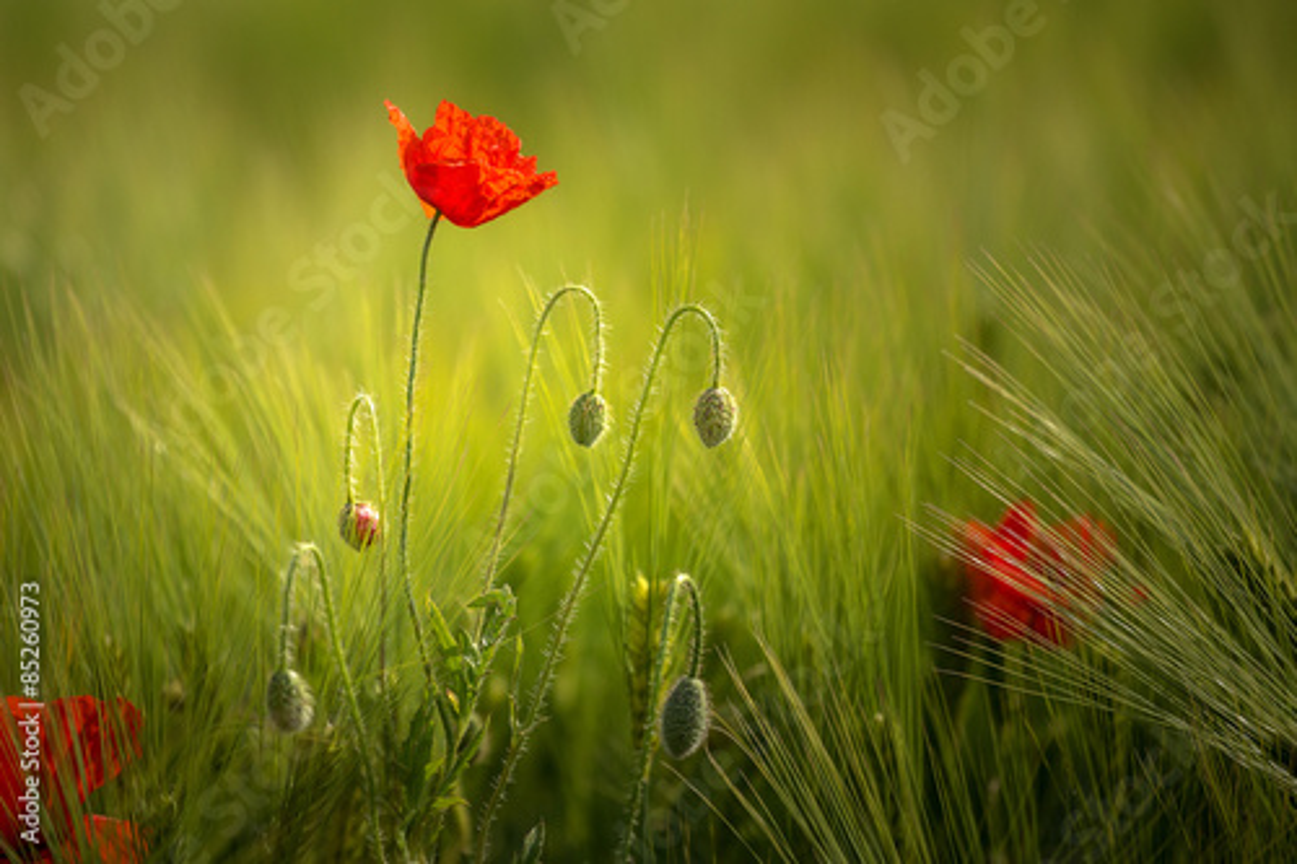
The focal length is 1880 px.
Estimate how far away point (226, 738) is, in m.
0.548
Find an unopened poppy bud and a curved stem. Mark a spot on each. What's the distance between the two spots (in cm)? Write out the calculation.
Unopened poppy bud: pixel (686, 717), depth ~ 52.3 cm
Curved stem: pixel (582, 574), depth ~ 53.6 cm
Gap in the image plane ~ 4.9 cm
Depth gap = 53.6 - 52.3 = 1.3 cm
Distance = sqrt(gap in the image plane**2 + depth gap**2) = sqrt(4.9**2 + 1.3**2) = 5.1 cm
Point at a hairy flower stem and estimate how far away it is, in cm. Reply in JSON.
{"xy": [411, 460], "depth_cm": 52.2}
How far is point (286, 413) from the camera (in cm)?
60.3
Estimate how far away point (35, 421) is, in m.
0.593
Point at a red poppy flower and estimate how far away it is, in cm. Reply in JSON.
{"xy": [468, 164], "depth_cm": 52.1}
